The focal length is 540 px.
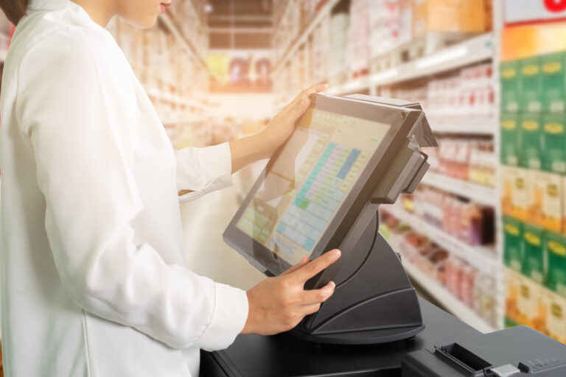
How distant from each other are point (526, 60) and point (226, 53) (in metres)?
10.7

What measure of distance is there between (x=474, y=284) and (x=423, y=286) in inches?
28.2

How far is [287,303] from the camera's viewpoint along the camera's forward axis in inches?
26.3

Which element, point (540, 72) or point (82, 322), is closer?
point (82, 322)

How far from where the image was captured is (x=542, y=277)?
208 cm

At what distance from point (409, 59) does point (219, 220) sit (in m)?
1.57

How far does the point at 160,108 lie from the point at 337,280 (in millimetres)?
3908

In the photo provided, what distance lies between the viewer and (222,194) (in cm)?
373

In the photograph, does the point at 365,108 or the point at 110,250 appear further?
the point at 365,108

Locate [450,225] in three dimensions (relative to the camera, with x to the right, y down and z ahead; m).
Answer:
(0.89, 0.20, 2.88)

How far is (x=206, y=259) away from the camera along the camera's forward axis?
2025mm

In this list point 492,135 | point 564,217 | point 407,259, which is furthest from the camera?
point 407,259

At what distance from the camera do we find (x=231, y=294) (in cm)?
67

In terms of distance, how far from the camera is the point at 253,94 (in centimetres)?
1169

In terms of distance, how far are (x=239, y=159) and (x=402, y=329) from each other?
471 mm

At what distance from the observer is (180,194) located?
109 cm

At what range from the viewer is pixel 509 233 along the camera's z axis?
7.51 ft

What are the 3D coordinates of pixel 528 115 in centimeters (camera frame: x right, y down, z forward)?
(95, -28, 210)

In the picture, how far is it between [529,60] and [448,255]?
1428mm

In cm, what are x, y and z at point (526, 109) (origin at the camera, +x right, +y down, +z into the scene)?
(95, -31, 212)

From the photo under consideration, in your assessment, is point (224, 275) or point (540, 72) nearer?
point (224, 275)

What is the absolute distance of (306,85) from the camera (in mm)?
6988

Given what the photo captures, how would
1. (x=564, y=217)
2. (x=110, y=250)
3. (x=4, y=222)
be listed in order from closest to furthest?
(x=110, y=250) < (x=4, y=222) < (x=564, y=217)
